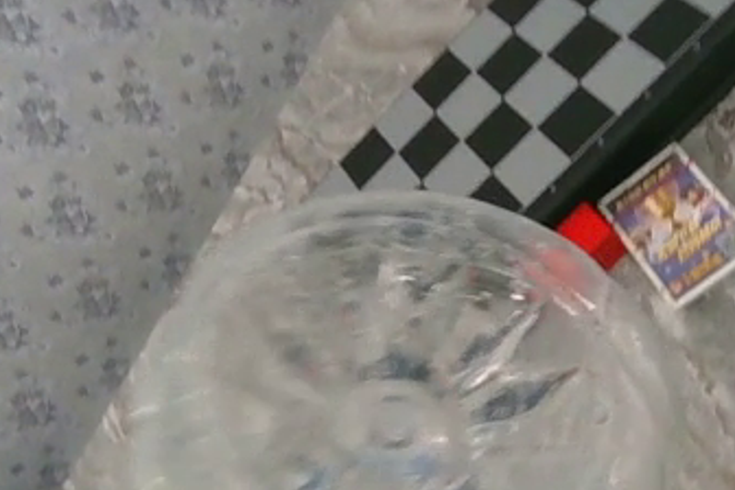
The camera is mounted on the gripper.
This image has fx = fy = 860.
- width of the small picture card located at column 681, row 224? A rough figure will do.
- Around 6 cm across.
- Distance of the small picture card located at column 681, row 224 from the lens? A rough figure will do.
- Close to 49 cm.
